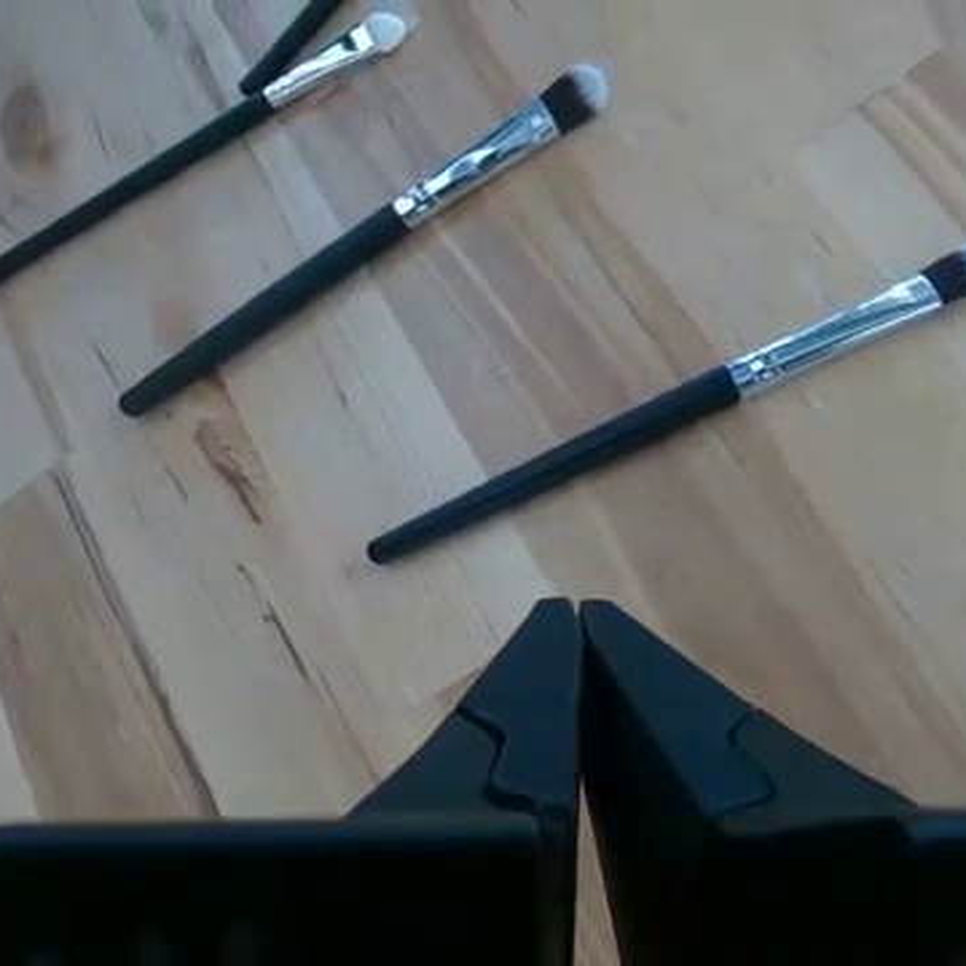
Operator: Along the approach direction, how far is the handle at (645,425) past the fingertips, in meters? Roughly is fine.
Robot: around 0.07m
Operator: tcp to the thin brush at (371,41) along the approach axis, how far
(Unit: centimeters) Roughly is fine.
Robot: around 14cm
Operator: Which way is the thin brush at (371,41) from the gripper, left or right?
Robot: left
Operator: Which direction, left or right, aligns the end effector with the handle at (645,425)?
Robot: right
